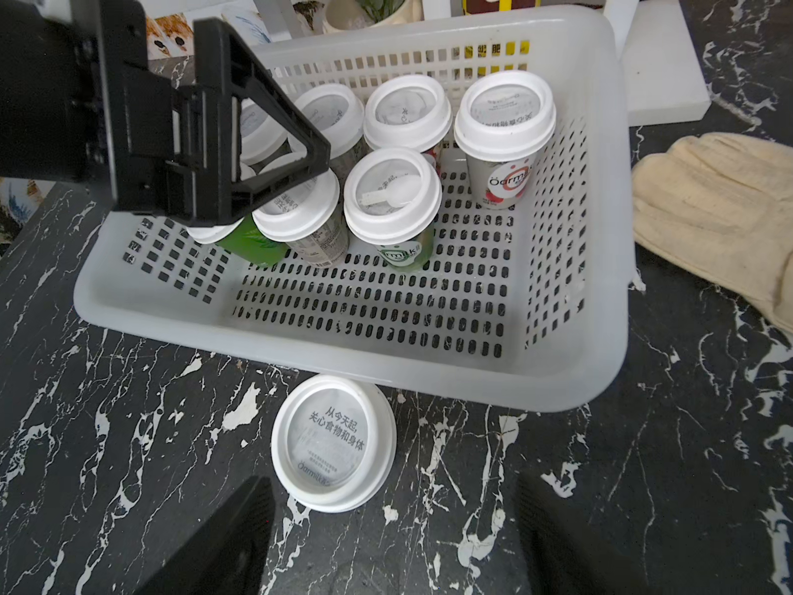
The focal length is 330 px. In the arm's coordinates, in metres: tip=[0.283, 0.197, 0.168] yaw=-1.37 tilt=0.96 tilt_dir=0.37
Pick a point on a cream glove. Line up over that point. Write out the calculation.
Cream glove: pixel (753, 213)
Spot straight below the gripper: (447, 488)
Error right in the picture ≈ 0.237 m
Error up in the picture ≈ 0.169 m
Picture right, in the arm's axes = (cos(yaw), sin(yaw)) = (cos(-1.37), sin(-1.37)) = (0.199, -0.980)
Picture up, in the arm's axes = (-sin(yaw), cos(yaw)) = (0.980, 0.199)
Move = error right × picture right + error up × picture up = 0.237 × (0.199, -0.980) + 0.169 × (0.980, 0.199) = (0.213, -0.199) m
Target = tip + move = (0.283, 0.197) + (0.213, -0.199) = (0.496, -0.002) m
Distance to move = √(0.213² + (-0.199)²) = 0.291 m
Lined up before the move (within 0.02 m)? 0.291 ≥ 0.02, so no
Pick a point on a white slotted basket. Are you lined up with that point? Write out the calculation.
White slotted basket: pixel (502, 327)
Spot straight below the gripper: (447, 488)
Error right in the picture ≈ 0.050 m
Error up in the picture ≈ 0.104 m
Picture right, in the arm's axes = (cos(yaw), sin(yaw)) = (cos(-1.37), sin(-1.37)) = (0.199, -0.980)
Picture up, in the arm's axes = (-sin(yaw), cos(yaw)) = (0.980, 0.199)
Move = error right × picture right + error up × picture up = 0.050 × (0.199, -0.980) + 0.104 × (0.980, 0.199) = (0.112, -0.028) m
Target = tip + move = (0.283, 0.197) + (0.112, -0.028) = (0.395, 0.169) m
Distance to move = √(0.112² + (-0.028)²) = 0.115 m
Lined up (within 0.02 m)? 0.115 ≥ 0.02, so no
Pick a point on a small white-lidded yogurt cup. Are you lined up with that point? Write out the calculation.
Small white-lidded yogurt cup: pixel (334, 426)
Spot straight below the gripper: (447, 488)
Error right in the picture ≈ -0.058 m
Error up in the picture ≈ 0.029 m
Picture right, in the arm's axes = (cos(yaw), sin(yaw)) = (cos(-1.37), sin(-1.37)) = (0.199, -0.980)
Picture up, in the arm's axes = (-sin(yaw), cos(yaw)) = (0.980, 0.199)
Move = error right × picture right + error up × picture up = -0.058 × (0.199, -0.980) + 0.029 × (0.980, 0.199) = (0.017, 0.063) m
Target = tip + move = (0.283, 0.197) + (0.017, 0.063) = (0.300, 0.260) m
Distance to move = √(0.017² + 0.063²) = 0.065 m
Lined up (within 0.02 m)? 0.065 ≥ 0.02, so no
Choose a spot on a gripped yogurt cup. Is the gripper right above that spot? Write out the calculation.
Gripped yogurt cup: pixel (406, 108)
Spot straight below the gripper: (447, 488)
Error right in the picture ≈ -0.008 m
Error up in the picture ≈ 0.255 m
Picture right, in the arm's axes = (cos(yaw), sin(yaw)) = (cos(-1.37), sin(-1.37)) = (0.199, -0.980)
Picture up, in the arm's axes = (-sin(yaw), cos(yaw)) = (0.980, 0.199)
Move = error right × picture right + error up × picture up = -0.008 × (0.199, -0.980) + 0.255 × (0.980, 0.199) = (0.248, 0.059) m
Target = tip + move = (0.283, 0.197) + (0.248, 0.059) = (0.531, 0.256) m
Distance to move = √(0.248² + 0.059²) = 0.255 m
Lined up (within 0.02 m)? 0.255 ≥ 0.02, so no
